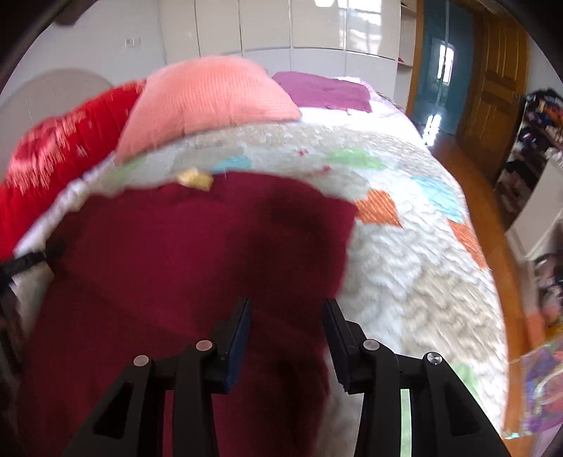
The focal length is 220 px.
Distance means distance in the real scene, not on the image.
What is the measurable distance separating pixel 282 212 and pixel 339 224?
51 millimetres

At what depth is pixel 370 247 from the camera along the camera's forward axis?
189 mm

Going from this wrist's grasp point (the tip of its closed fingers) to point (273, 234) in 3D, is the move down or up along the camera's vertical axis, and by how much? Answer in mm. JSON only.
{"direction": "up", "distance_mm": 48}

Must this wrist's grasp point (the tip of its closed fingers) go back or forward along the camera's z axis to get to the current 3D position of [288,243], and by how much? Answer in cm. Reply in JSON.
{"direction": "forward", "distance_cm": 4.0}

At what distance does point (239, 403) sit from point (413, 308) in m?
0.145

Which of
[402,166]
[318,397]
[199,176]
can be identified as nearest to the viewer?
[318,397]

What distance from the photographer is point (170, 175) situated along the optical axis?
0.294 metres

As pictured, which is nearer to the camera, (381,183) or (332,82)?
(381,183)

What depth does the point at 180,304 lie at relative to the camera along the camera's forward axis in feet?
0.478

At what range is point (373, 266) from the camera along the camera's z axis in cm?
17.6

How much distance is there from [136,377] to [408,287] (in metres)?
0.192

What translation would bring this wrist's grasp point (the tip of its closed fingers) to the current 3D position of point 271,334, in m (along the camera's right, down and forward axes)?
(-0.008, 0.017, 0.001)

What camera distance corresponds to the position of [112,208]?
0.712ft

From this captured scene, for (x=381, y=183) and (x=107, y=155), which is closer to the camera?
(x=381, y=183)

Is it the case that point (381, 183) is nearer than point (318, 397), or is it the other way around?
point (318, 397)

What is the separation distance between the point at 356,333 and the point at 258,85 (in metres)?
0.452

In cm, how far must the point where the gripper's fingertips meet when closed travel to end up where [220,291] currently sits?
5.1

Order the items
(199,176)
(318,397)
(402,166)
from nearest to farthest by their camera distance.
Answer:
(318,397)
(199,176)
(402,166)

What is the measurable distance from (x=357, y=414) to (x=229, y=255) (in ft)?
0.495

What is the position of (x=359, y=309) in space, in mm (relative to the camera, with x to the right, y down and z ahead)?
(58, 46, 153)

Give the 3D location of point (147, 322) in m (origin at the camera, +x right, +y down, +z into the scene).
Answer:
(-0.105, 0.057, 0.138)

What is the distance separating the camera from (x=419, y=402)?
53 millimetres

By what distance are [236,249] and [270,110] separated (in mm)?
344

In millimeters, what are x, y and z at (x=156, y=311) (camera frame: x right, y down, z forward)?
(-97, 48, 142)

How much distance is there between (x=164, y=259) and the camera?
168 mm

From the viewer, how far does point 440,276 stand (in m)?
0.165

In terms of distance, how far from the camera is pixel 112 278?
0.158 m
